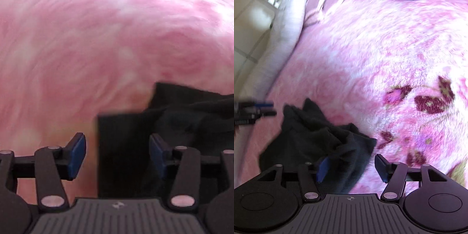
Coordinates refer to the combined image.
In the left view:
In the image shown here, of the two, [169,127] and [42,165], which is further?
[169,127]

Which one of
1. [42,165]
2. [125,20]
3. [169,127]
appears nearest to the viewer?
[42,165]

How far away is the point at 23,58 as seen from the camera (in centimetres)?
28.9

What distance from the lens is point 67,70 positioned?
28.6 cm

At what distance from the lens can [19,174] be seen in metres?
0.091

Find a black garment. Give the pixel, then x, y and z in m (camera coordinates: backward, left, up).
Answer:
(226,140), at (-0.212, -0.115, -0.028)

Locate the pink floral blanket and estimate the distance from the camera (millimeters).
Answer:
[92, 27], 310 millimeters

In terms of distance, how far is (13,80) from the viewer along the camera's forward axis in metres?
0.278

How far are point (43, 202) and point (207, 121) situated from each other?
0.639 ft

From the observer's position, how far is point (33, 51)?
29.4 centimetres

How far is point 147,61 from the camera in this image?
29.4 centimetres

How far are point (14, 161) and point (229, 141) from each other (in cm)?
20.3

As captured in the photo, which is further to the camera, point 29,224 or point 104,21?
point 104,21

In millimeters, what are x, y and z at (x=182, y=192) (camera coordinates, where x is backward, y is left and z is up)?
(-69, -22, -26)

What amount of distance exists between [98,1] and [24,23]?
12.7cm

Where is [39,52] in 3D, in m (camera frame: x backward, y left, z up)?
(-0.294, 0.112, 0.090)

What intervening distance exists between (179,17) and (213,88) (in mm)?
120

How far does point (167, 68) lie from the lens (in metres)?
0.291

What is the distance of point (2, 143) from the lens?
0.822 feet
